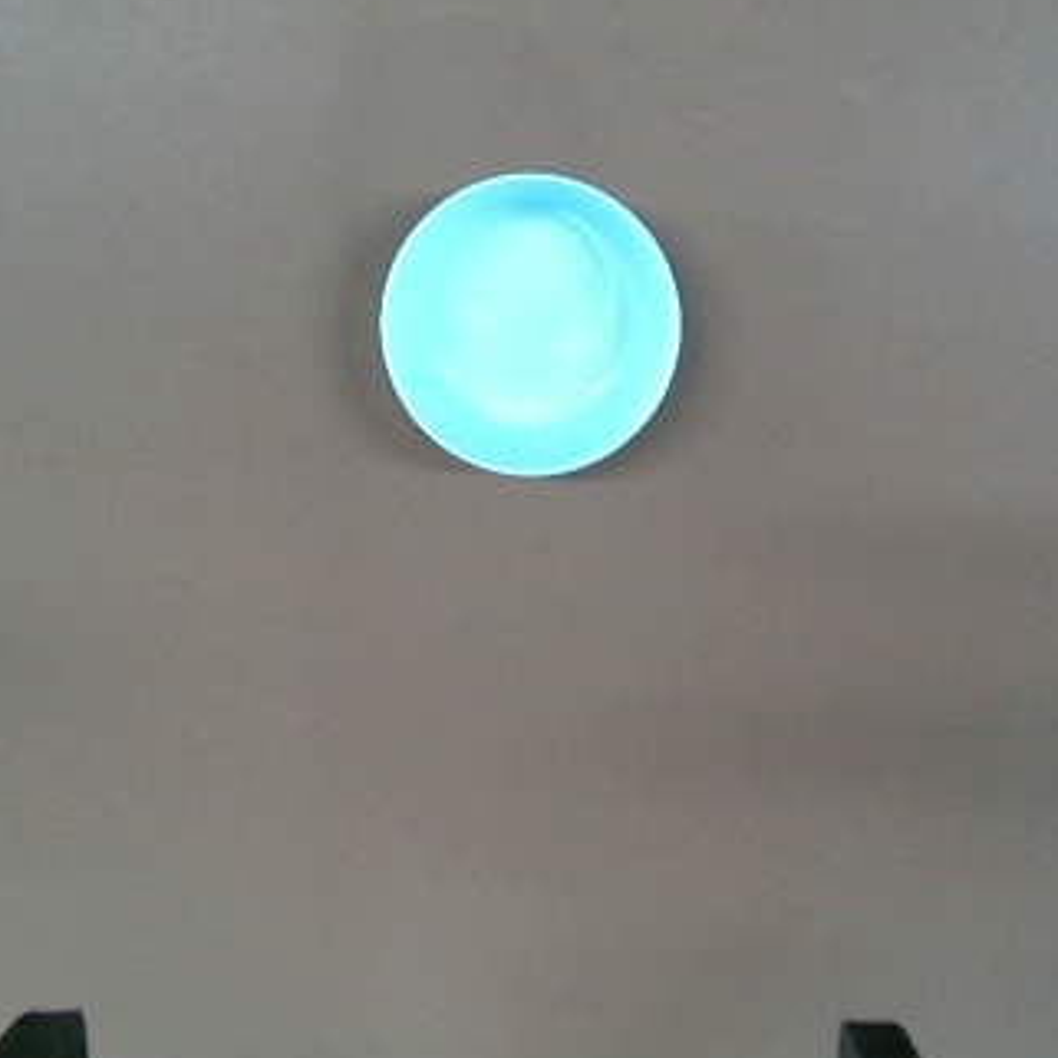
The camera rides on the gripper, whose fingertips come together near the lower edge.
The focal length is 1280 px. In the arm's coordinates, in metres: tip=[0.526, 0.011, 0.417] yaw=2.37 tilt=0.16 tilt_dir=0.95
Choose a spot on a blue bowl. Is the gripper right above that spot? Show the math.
Blue bowl: at (532, 308)
Where the gripper would land: (501, 476)
Offset right in the picture ≈ 0.015 m
Offset up in the picture ≈ 0.069 m
Picture right, in the arm's axes = (cos(yaw), sin(yaw)) = (cos(2.37), sin(2.37)) = (-0.717, 0.697)
Picture up, in the arm's axes = (-sin(yaw), cos(yaw)) = (-0.697, -0.717)
Move = offset right × picture right + offset up × picture up = 0.015 × (-0.717, 0.697) + 0.069 × (-0.697, -0.717) = (-0.059, -0.039) m
Target = tip + move = (0.526, 0.011) + (-0.059, -0.039) = (0.467, -0.028) m
Length of the move = √((-0.059)² + (-0.039)²) = 0.071 m
Lined up (within 0.02 m)? 0.071 ≥ 0.02, so no
